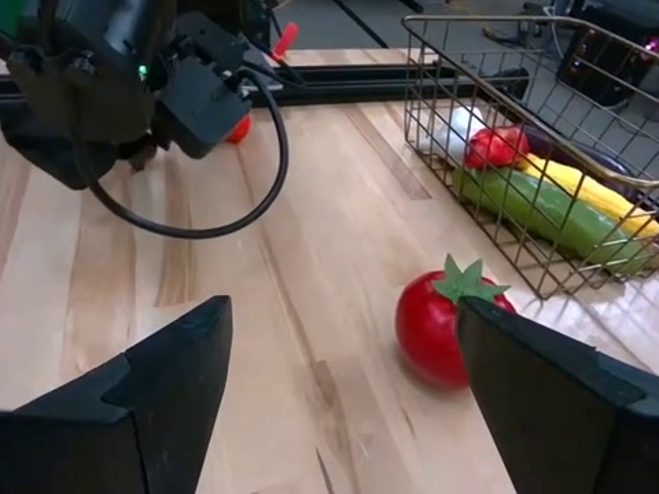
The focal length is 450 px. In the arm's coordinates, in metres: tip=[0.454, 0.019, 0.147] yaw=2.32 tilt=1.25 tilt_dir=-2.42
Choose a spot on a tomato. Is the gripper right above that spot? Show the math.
Tomato: at (427, 309)
Spot straight below the gripper: below the image
Gap right in the image ≈ 0.058 m
Gap up in the image ≈ 0.093 m
Image right, in the arm's axes = (cos(yaw), sin(yaw)) = (cos(2.32), sin(2.32)) = (-0.681, 0.732)
Image up, in the arm's axes = (-sin(yaw), cos(yaw)) = (-0.732, -0.681)
Move = gap right · image right + gap up · image up = 0.058 · (-0.681, 0.732) + 0.093 · (-0.732, -0.681) = (-0.108, -0.021) m
Goal = tip + move = (0.454, 0.019) + (-0.108, -0.021) = (0.346, -0.002) m
Distance to move = √((-0.108)² + (-0.021)²) = 0.110 m
Lined up (within 0.02 m)? 0.110 ≥ 0.02, so no
